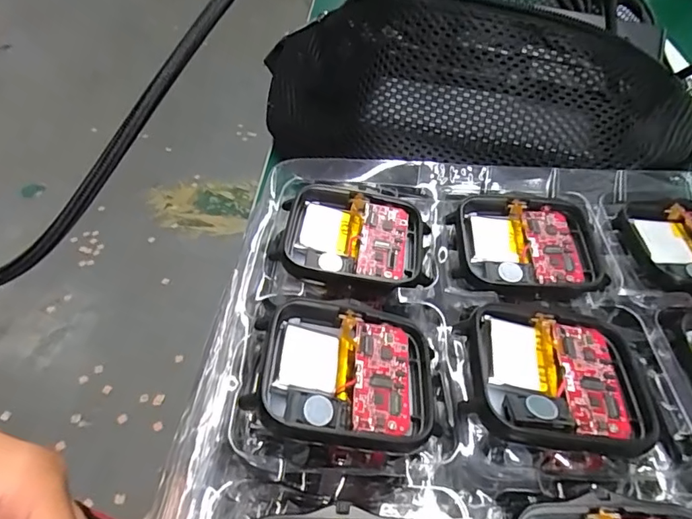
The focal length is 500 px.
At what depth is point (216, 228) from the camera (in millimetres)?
1229

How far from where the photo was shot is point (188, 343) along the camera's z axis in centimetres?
103.5

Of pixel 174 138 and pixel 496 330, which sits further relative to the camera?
pixel 174 138

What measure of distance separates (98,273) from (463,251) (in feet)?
3.824

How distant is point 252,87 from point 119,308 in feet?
2.349

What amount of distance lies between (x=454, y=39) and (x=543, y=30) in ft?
0.136

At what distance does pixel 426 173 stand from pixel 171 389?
3.083 ft

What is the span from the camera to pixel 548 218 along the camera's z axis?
16.6 cm

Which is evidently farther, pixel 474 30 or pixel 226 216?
pixel 226 216

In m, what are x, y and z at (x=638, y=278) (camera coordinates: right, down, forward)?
(0.089, 0.006, 0.150)

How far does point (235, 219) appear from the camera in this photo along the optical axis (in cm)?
126.2

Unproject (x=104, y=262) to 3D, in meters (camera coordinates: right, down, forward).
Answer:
(-0.562, 0.005, 1.166)

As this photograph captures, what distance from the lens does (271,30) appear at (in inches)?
52.13

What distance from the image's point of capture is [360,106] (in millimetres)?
259

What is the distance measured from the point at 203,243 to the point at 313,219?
1.096 meters

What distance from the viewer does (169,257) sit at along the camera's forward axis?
118.8 centimetres

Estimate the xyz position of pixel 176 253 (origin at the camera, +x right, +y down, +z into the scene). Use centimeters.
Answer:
(-40.5, -1.7, 119.1)

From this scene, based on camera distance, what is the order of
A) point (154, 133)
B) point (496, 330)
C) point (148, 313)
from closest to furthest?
point (496, 330) < point (148, 313) < point (154, 133)

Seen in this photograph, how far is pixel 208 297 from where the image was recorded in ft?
3.699

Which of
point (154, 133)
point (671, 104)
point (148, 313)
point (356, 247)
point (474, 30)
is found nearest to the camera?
point (356, 247)

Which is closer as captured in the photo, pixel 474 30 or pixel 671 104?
pixel 474 30

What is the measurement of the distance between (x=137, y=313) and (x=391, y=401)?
109.5cm

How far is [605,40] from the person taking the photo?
0.763 ft
